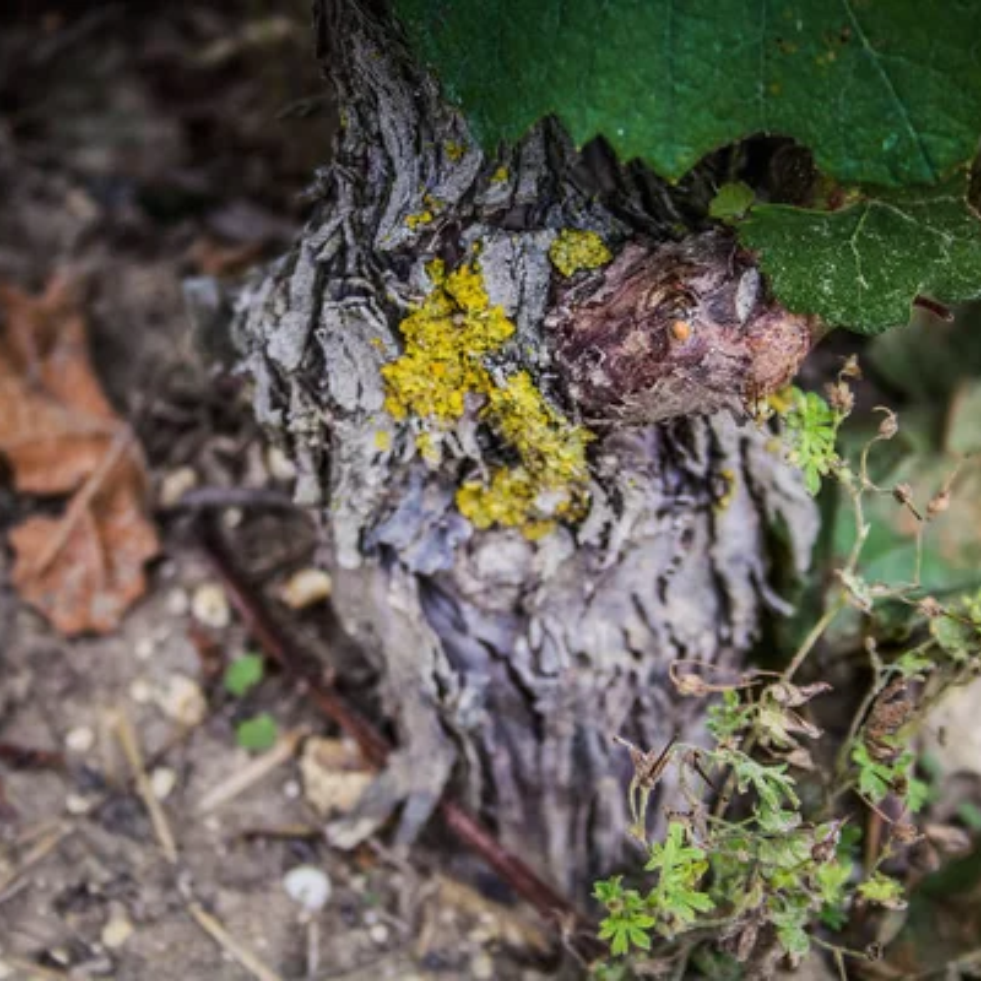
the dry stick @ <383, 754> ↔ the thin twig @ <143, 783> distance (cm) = 5.8
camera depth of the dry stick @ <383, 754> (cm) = 46.6
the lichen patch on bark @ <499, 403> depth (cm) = 39.9
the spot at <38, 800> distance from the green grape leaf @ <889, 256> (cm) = 23.4
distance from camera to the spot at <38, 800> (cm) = 46.2
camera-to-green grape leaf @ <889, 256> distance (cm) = 37.3
